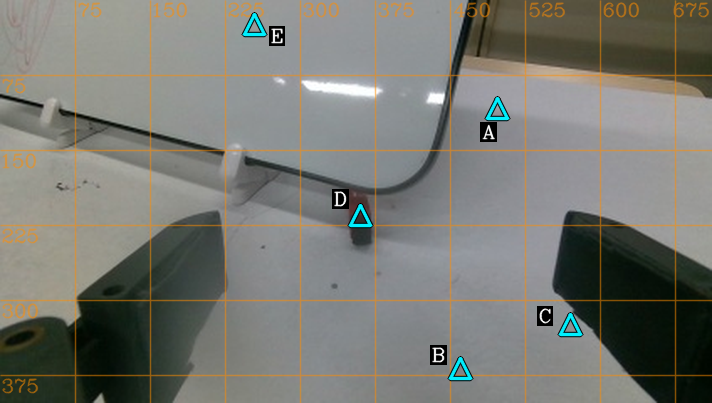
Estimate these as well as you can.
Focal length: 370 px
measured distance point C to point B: 53 mm
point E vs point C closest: Point C
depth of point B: 142 mm
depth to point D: 184 mm
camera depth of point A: 303 mm
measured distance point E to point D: 126 mm
